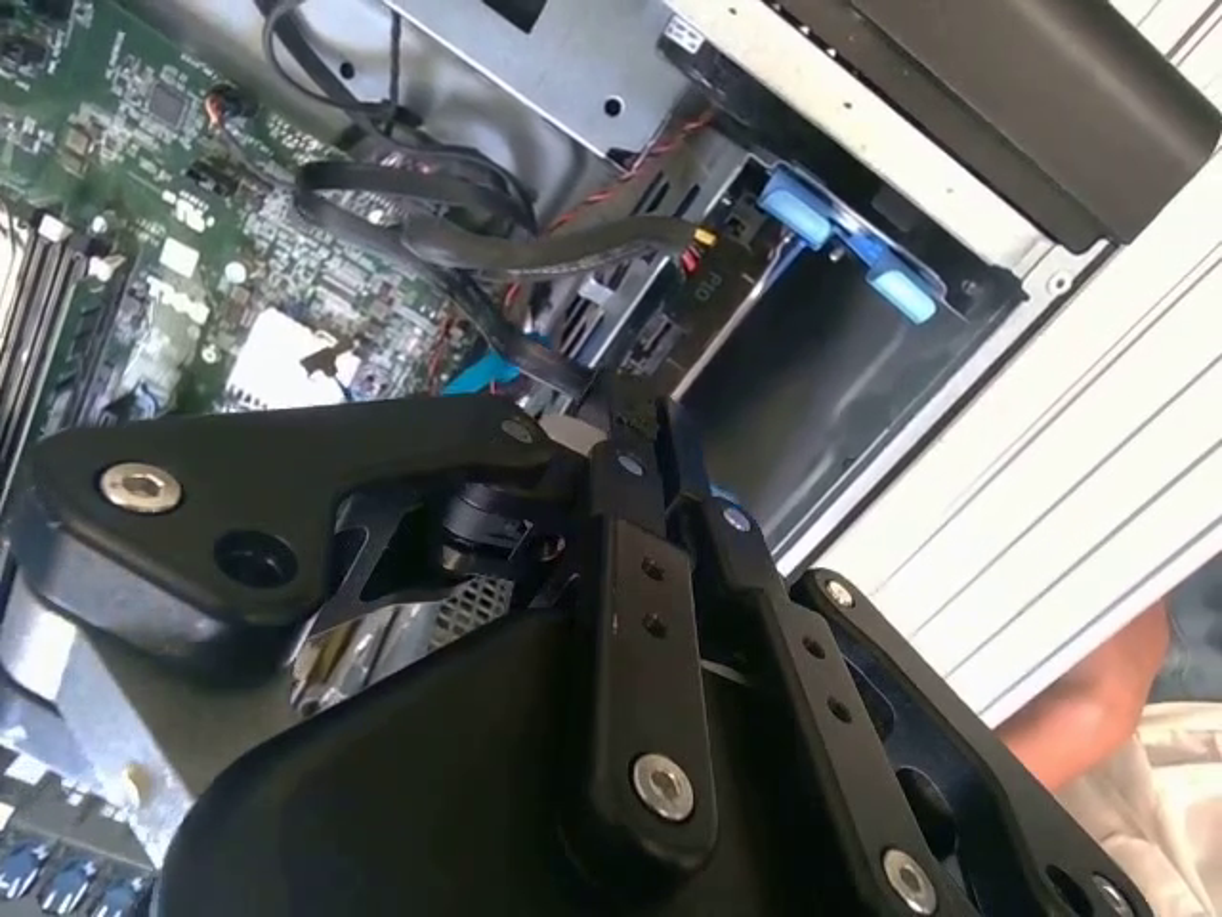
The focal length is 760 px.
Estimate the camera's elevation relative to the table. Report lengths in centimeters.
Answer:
Approximately 32.2 cm
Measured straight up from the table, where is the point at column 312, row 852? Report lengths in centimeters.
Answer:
Approximately 28.7 cm
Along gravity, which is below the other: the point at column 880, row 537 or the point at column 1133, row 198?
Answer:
The point at column 880, row 537
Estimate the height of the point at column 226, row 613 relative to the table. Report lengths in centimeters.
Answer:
Approximately 27.0 cm
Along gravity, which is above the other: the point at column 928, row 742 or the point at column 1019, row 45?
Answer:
The point at column 928, row 742
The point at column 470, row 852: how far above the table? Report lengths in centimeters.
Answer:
Approximately 28.4 cm
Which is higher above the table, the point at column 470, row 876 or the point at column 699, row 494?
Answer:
The point at column 470, row 876
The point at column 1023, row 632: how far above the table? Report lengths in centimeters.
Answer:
Approximately 0.0 cm
